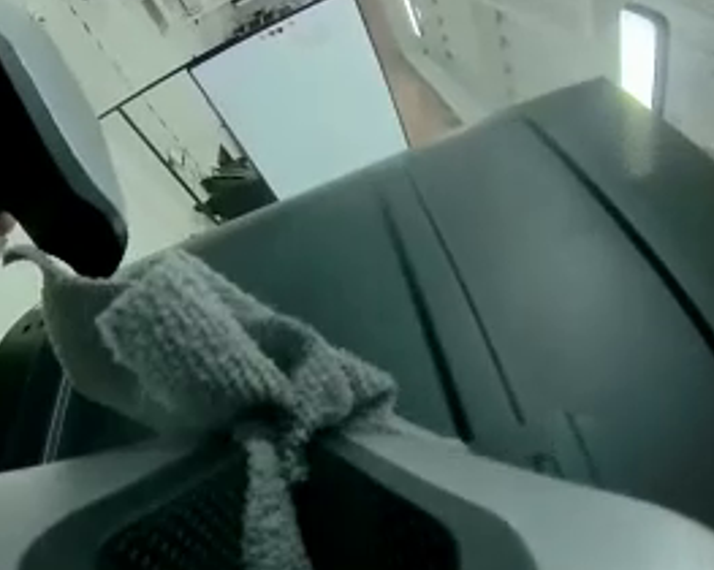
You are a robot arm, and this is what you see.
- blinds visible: False.
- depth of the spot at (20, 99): 0.077 meters.
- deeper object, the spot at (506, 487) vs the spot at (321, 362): The spot at (321, 362).
